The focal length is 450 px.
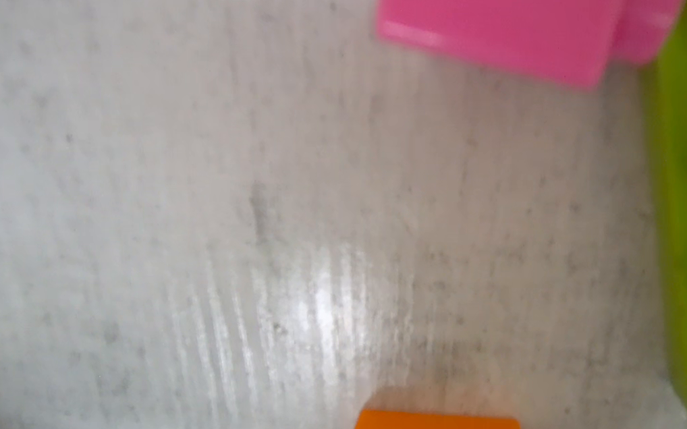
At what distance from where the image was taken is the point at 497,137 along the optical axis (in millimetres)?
72

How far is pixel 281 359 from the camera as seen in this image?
93 millimetres

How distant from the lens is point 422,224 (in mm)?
79

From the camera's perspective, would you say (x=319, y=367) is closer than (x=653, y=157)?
No

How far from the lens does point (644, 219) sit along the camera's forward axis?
0.222 ft

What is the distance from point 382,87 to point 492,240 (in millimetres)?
30

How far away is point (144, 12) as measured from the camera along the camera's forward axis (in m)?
0.082

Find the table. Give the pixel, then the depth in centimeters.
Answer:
[58, 158], 9.3 centimeters

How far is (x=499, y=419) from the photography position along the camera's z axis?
8.1cm

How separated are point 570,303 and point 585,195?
1.9 cm

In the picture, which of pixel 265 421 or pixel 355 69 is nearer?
pixel 355 69

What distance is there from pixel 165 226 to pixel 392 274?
0.138 feet

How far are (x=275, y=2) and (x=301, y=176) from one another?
0.025m

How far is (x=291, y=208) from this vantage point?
84 mm

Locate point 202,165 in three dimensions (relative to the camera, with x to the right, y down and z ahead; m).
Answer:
(-0.023, -0.007, 0.086)

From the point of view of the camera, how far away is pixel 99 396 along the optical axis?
0.346ft

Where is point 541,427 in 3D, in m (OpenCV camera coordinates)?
(0.040, 0.040, 0.082)
